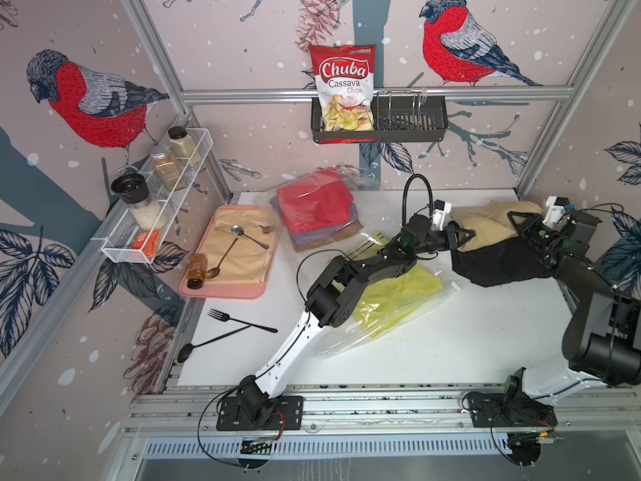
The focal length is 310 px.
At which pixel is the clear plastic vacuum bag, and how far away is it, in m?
(313, 208), 1.059 m
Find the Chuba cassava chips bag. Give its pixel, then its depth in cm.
(345, 86), 83.8 cm
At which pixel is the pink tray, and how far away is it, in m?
(235, 258), 1.033 m
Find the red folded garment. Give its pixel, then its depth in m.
(319, 200), 1.076 m
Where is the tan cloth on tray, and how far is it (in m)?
(240, 242), 1.078 m
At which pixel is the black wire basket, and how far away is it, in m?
(400, 116), 1.094 m
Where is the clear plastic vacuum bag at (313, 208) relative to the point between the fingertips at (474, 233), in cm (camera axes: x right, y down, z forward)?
-49.3, -7.8, 16.1
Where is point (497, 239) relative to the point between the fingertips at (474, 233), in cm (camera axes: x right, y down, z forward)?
6.2, 1.5, -1.1
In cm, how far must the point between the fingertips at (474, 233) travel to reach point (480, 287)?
18.1
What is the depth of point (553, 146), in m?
1.067
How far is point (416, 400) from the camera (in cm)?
77.6
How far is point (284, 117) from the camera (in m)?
1.035
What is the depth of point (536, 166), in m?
1.144
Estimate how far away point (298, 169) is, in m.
1.200
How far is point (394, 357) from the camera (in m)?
0.829
